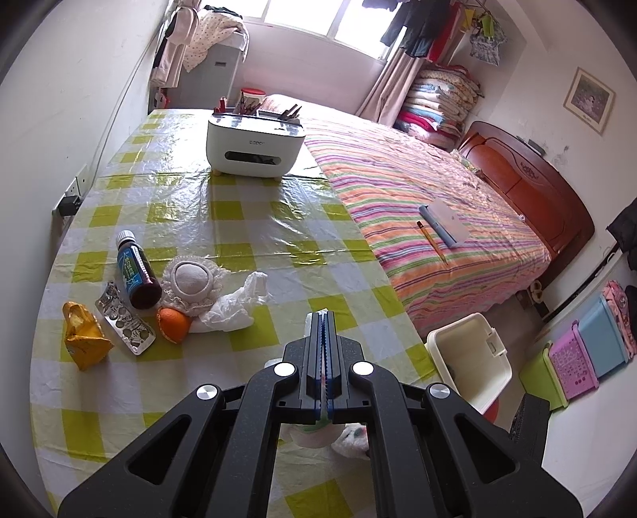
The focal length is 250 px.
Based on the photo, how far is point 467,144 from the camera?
6.776 feet

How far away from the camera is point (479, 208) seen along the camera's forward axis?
1.039m

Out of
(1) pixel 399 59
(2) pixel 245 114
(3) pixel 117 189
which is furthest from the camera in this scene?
(1) pixel 399 59

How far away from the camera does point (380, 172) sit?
76.6 centimetres

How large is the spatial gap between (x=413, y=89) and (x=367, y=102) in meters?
0.605

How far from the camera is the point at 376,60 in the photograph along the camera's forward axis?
6.884 ft

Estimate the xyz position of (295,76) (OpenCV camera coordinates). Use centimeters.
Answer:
(-25.9, -197.9, 207.4)

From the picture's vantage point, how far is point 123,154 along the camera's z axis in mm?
406

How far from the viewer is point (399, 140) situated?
1.338m

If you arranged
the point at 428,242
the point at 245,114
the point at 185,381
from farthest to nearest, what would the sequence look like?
the point at 428,242 → the point at 245,114 → the point at 185,381

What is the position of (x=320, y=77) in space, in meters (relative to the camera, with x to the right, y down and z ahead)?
(0.006, -2.035, 2.156)

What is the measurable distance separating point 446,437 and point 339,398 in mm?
37

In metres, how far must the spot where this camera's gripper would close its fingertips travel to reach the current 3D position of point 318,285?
0.224

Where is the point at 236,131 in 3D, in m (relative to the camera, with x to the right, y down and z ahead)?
(-0.152, -0.238, 0.386)

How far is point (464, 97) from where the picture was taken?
1.921 meters

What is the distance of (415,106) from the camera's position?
2.260m

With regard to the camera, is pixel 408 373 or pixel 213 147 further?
pixel 213 147

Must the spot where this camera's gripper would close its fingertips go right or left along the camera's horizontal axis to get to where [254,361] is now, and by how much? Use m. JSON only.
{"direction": "left", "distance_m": 0.071}

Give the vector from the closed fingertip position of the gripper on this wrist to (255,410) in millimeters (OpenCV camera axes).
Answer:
(-18, 8, -71)

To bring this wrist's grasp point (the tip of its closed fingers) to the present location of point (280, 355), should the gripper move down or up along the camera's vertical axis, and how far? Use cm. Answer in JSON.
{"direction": "down", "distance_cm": 7.2}

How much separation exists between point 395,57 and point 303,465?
10.489 ft

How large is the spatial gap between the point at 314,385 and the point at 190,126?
79.4 cm

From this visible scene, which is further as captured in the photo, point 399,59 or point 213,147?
point 399,59

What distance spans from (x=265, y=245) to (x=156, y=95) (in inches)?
70.97

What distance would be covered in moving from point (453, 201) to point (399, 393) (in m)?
1.008

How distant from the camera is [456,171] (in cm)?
150.3

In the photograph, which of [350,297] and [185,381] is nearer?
[185,381]
